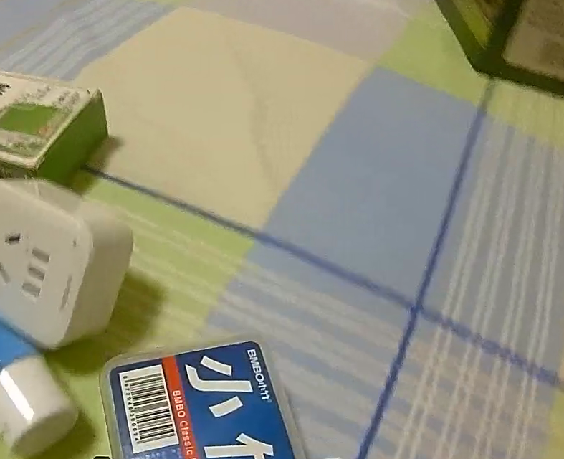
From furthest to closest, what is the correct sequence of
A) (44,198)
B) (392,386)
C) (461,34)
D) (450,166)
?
(461,34)
(450,166)
(392,386)
(44,198)

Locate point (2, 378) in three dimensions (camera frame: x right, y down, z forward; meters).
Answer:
(-0.087, 0.044, 0.147)

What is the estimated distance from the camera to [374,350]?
0.21 meters

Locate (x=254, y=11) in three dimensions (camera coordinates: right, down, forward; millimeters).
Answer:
(-16, -162, 372)

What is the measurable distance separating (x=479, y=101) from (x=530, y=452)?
0.23 meters

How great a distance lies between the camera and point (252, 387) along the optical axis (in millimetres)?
132

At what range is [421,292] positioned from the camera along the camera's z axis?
22.9cm

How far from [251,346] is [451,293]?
123mm

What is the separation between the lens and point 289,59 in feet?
1.09

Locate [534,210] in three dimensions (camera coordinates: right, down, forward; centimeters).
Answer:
(14.1, -1.6, 27.8)

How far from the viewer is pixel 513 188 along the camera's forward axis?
286 mm

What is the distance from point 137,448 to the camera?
4.65 inches

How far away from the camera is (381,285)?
0.747 feet

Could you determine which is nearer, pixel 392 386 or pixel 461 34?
pixel 392 386

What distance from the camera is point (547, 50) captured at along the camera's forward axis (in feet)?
1.11

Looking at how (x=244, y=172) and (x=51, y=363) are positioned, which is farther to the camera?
(x=244, y=172)

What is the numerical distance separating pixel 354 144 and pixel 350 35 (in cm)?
12.4

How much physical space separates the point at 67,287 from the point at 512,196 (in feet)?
0.76

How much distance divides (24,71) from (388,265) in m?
0.25

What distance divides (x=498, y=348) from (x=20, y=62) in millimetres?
319

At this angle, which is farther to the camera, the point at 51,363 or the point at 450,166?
the point at 450,166

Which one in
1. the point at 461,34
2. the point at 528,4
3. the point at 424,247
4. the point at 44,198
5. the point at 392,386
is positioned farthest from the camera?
the point at 461,34

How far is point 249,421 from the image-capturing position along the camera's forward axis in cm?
12.6
